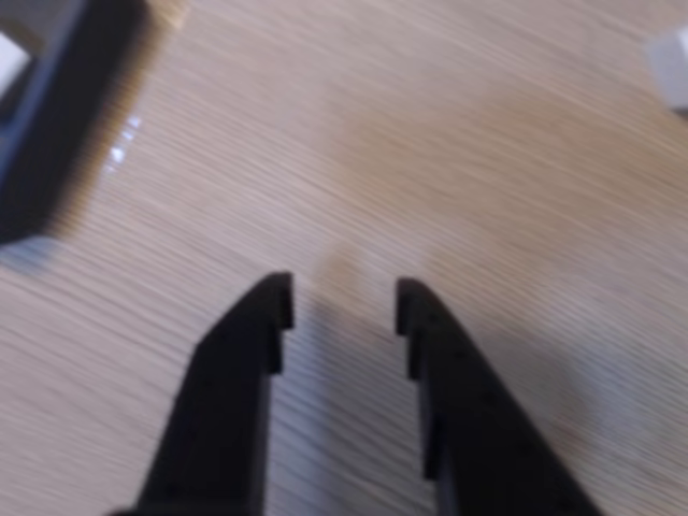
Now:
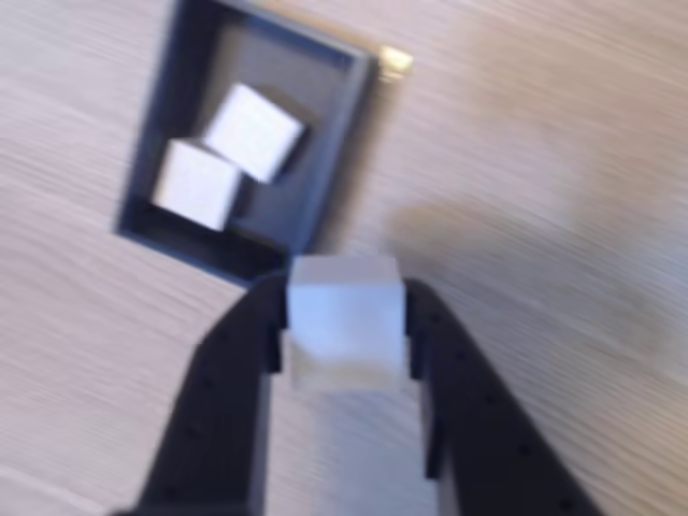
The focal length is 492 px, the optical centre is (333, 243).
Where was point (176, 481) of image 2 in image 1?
on the gripper
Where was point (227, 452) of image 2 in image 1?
on the gripper
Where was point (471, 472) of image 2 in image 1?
on the gripper
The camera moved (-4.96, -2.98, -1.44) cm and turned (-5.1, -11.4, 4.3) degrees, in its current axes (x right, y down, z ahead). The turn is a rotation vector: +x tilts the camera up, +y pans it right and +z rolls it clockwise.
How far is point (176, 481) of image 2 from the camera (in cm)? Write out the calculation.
Same point in image 1: it moves with the camera, so can't triangulate
Estimated depth ≈ 6.3 cm
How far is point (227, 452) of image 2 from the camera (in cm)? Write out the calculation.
Same point in image 1: it moves with the camera, so can't triangulate
Estimated depth ≈ 7.0 cm
